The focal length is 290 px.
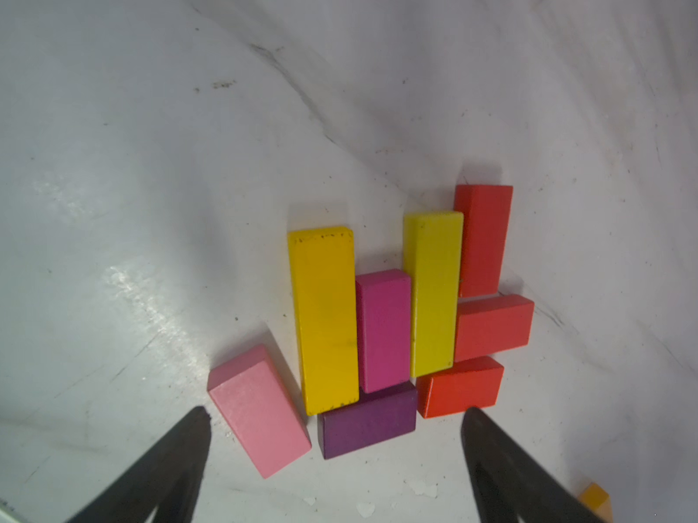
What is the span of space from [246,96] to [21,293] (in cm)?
11.5

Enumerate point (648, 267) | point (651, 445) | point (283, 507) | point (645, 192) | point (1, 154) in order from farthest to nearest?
1. point (651, 445)
2. point (648, 267)
3. point (645, 192)
4. point (283, 507)
5. point (1, 154)

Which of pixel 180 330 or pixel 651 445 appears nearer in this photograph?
pixel 180 330

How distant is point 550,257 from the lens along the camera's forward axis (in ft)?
0.69

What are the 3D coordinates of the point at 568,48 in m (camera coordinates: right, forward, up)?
(0.128, 0.174, 0.116)

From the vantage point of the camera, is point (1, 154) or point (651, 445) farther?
point (651, 445)

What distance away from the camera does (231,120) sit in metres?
0.12

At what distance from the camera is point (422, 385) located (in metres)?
0.19

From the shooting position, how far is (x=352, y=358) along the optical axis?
0.15 meters

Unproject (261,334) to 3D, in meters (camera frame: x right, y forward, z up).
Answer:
(-0.045, 0.149, -0.035)

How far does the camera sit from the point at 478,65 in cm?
15.6

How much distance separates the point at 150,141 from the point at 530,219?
8.45 inches

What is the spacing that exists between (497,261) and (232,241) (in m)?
0.15

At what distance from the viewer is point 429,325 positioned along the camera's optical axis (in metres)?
0.17

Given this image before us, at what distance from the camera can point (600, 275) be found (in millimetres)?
238

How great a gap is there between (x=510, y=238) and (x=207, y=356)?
190 millimetres

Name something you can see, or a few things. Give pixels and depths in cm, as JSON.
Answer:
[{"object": "pink block", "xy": [259, 410], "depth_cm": 14.2}, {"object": "table", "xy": [87, 203], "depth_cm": 11.1}, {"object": "building blocks", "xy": [383, 330], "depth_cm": 15.7}, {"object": "purple block", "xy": [367, 422], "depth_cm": 16.9}]

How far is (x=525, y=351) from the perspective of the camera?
0.746ft
